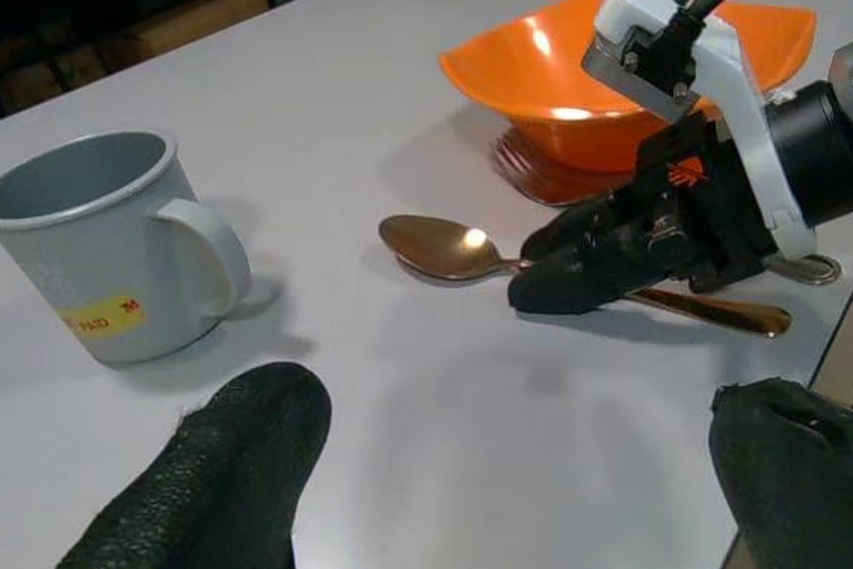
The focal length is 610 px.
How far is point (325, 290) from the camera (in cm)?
29.6
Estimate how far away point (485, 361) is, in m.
0.253
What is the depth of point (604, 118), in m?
0.289
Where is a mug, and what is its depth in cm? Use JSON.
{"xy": [91, 240], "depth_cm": 21.5}
